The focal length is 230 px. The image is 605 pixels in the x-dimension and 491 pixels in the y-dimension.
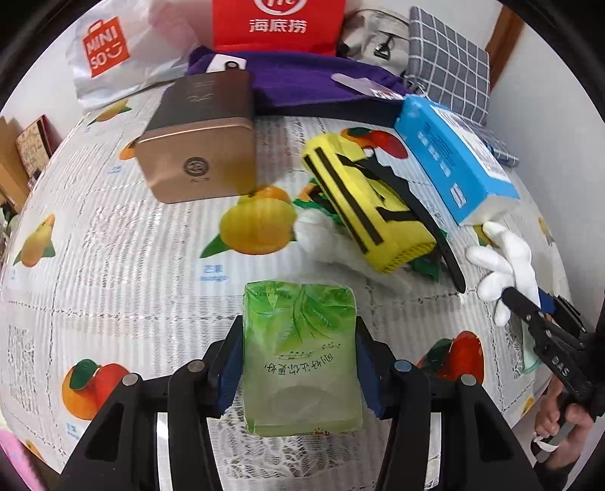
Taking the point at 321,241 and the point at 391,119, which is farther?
the point at 391,119

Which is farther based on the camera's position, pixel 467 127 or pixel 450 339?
pixel 467 127

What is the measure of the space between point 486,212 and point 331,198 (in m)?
0.17

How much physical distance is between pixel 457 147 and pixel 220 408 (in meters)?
0.26

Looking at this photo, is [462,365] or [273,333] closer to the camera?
[273,333]

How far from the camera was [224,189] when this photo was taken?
160 mm

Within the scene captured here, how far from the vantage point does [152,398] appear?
0.06m

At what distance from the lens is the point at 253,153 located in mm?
138

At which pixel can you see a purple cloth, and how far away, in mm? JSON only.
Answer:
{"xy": [303, 79], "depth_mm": 282}

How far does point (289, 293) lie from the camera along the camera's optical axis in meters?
0.11

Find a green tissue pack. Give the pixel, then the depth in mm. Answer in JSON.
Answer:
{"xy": [301, 355], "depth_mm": 95}

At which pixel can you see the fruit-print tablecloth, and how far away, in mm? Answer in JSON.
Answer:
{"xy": [114, 264], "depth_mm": 130}

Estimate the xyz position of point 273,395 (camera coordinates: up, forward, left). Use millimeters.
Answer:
(-56, 86, 11)

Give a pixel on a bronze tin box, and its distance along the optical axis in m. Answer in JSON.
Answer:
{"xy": [200, 151], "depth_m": 0.125}

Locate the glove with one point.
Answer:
(507,261)

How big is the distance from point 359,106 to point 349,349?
25.4 centimetres

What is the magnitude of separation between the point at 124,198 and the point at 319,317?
188mm

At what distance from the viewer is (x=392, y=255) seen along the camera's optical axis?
11.6cm

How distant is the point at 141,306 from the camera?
0.401 ft

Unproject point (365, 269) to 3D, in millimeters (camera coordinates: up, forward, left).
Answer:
(-4, 139, -41)

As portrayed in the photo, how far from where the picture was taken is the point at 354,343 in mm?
101

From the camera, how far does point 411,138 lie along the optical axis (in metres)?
0.22
